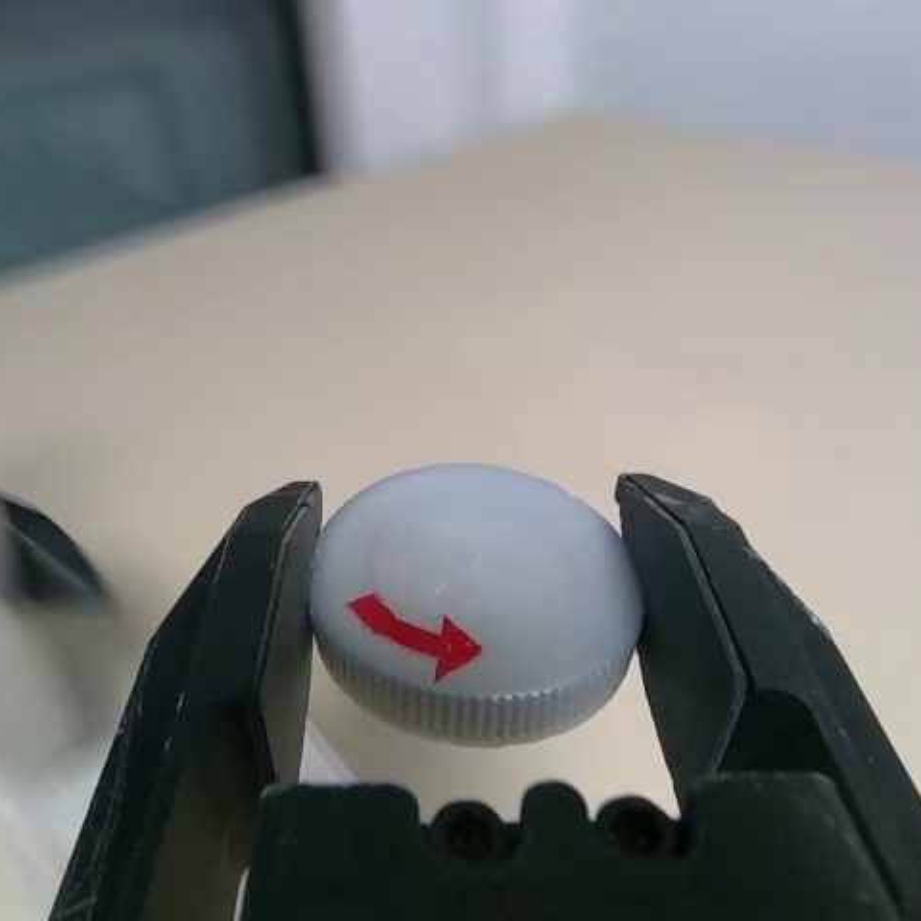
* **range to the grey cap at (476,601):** 0.11 meters
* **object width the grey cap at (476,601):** 0.05 meters
